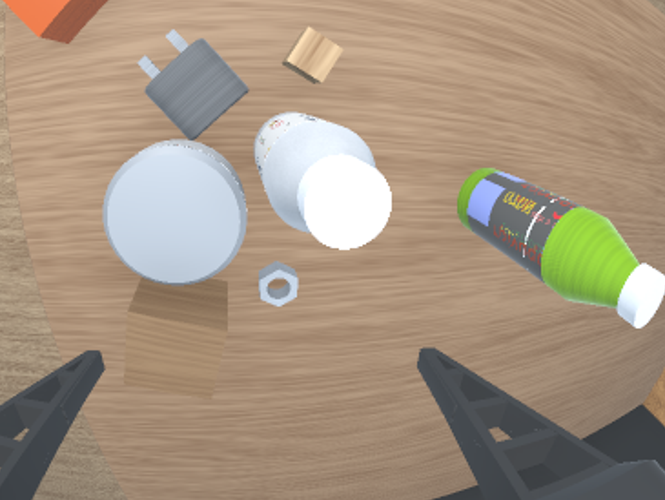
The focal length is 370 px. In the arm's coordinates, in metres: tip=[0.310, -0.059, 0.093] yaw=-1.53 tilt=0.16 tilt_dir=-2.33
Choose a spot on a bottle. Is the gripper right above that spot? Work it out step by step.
Bottle: pixel (330, 187)
Where the gripper would land: (242, 227)
Error right in the picture ≈ 0.027 m
Error up in the picture ≈ 0.045 m
Picture right, in the arm's axes = (cos(yaw), sin(yaw)) = (cos(-1.53), sin(-1.53)) = (0.041, -0.999)
Picture up, in the arm's axes = (-sin(yaw), cos(yaw)) = (0.999, 0.041)
Move = error right · picture right + error up · picture up = 0.027 · (0.041, -0.999) + 0.045 · (0.999, 0.041) = (0.046, -0.025) m
Target = tip + move = (0.310, -0.059) + (0.046, -0.025) = (0.356, -0.084) m
Length of the move = √(0.046² + (-0.025)²) = 0.052 m
Lined up (within 0.02 m)? 0.052 ≥ 0.02, so no
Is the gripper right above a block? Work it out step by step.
Block: pixel (175, 336)
Where the gripper would land: (242, 227)
Error right in the picture ≈ -0.043 m
Error up in the picture ≈ -0.054 m
Picture right, in the arm's axes = (cos(yaw), sin(yaw)) = (cos(-1.53), sin(-1.53)) = (0.041, -0.999)
Picture up, in the arm's axes = (-sin(yaw), cos(yaw)) = (0.999, 0.041)
Move = error right · picture right + error up · picture up = -0.043 · (0.041, -0.999) + (-0.054) · (0.999, 0.041) = (-0.056, 0.041) m
Target = tip + move = (0.310, -0.059) + (-0.056, 0.041) = (0.254, -0.018) m
Length of the move = √((-0.056)² + 0.041²) = 0.069 m
Lined up (within 0.02 m)? 0.069 ≥ 0.02, so no
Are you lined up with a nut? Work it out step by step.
Nut: pixel (279, 292)
Where the gripper would land: (242, 227)
Error right in the picture ≈ 0.024 m
Error up in the picture ≈ -0.061 m
Picture right, in the arm's axes = (cos(yaw), sin(yaw)) = (cos(-1.53), sin(-1.53)) = (0.041, -0.999)
Picture up, in the arm's axes = (-sin(yaw), cos(yaw)) = (0.999, 0.041)
Move = error right · picture right + error up · picture up = 0.024 · (0.041, -0.999) + (-0.061) · (0.999, 0.041) = (-0.060, -0.026) m
Target = tip + move = (0.310, -0.059) + (-0.060, -0.026) = (0.250, -0.085) m
Length of the move = √((-0.060)² + (-0.026)²) = 0.065 m
Lined up (within 0.02 m)? 0.065 ≥ 0.02, so no
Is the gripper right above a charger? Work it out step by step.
Charger: pixel (194, 86)
Where the gripper would land: (242, 227)
Error right in the picture ≈ -0.024 m
Error up in the picture ≈ 0.080 m
Picture right, in the arm's axes = (cos(yaw), sin(yaw)) = (cos(-1.53), sin(-1.53)) = (0.041, -0.999)
Picture up, in the arm's axes = (-sin(yaw), cos(yaw)) = (0.999, 0.041)
Move = error right · picture right + error up · picture up = -0.024 · (0.041, -0.999) + 0.080 · (0.999, 0.041) = (0.079, 0.027) m
Target = tip + move = (0.310, -0.059) + (0.079, 0.027) = (0.389, -0.032) m
Length of the move = √(0.079² + 0.027²) = 0.083 m
Lined up (within 0.02 m)? 0.083 ≥ 0.02, so no
